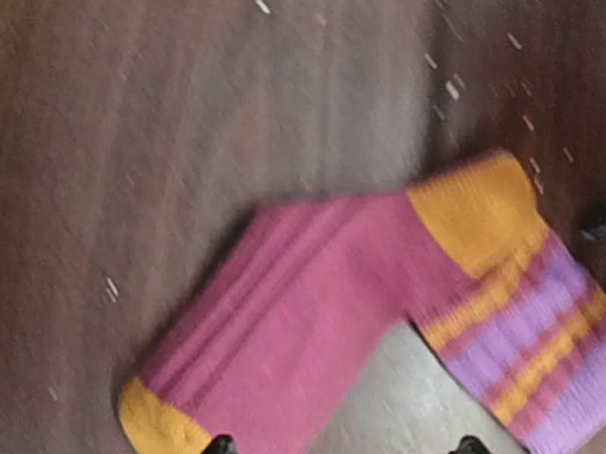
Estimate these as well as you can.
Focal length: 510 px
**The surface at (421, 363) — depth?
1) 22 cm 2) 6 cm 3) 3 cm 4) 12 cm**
1

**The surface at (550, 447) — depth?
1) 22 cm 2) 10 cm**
1

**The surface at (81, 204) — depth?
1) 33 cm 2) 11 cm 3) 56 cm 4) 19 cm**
4

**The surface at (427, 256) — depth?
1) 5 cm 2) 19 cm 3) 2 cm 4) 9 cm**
2

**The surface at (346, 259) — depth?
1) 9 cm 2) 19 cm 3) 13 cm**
2

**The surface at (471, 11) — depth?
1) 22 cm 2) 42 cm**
1

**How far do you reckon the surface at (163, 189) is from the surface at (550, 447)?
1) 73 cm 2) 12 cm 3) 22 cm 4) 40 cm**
3

